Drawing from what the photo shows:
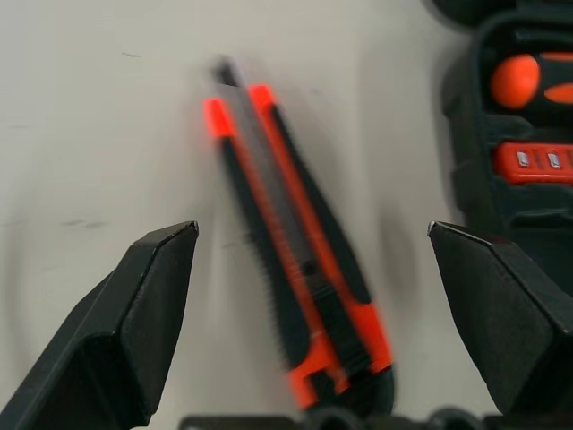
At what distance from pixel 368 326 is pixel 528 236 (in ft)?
0.272

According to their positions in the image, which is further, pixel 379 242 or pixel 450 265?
pixel 379 242

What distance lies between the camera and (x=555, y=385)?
61 mm

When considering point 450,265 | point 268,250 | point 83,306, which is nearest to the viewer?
point 83,306

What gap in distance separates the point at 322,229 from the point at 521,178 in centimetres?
8.5

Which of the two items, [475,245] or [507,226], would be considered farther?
[507,226]

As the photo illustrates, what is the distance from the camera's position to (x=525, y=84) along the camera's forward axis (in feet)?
0.501

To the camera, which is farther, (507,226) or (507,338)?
(507,226)

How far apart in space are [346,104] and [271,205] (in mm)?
60

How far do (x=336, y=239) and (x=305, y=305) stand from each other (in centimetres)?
2.7

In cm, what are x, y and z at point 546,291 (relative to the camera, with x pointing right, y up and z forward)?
(4.7, -1.4, 6.3)

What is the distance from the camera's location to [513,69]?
0.154 metres

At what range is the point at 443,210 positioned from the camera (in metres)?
0.152

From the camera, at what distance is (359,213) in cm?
14.5

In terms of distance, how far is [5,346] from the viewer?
114mm

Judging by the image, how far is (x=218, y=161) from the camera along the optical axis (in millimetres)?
143

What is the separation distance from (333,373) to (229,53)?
136mm

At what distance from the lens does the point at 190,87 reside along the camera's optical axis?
148 mm

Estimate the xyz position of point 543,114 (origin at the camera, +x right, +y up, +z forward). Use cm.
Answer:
(11.6, 4.5, 15.7)

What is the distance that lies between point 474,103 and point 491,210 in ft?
0.144

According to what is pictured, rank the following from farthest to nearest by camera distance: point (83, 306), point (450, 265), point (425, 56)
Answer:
1. point (425, 56)
2. point (450, 265)
3. point (83, 306)

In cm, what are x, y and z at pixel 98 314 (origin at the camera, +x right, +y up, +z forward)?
(-3.3, -1.7, 6.1)

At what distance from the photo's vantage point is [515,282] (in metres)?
0.066
